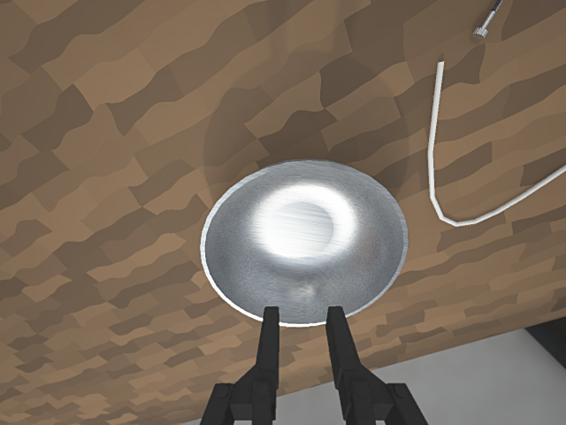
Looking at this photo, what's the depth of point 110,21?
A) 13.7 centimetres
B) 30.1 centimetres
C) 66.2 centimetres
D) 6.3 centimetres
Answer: A
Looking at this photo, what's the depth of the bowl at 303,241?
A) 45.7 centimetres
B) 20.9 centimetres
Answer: B
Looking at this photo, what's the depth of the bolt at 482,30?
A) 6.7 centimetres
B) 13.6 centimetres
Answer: B
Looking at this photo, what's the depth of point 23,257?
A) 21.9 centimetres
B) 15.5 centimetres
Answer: A
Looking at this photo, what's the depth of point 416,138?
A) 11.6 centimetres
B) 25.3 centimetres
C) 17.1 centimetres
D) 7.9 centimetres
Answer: C
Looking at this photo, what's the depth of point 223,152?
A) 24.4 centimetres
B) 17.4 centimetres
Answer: B
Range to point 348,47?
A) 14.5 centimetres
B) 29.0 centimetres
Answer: A
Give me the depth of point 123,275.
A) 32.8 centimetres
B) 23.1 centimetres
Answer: B
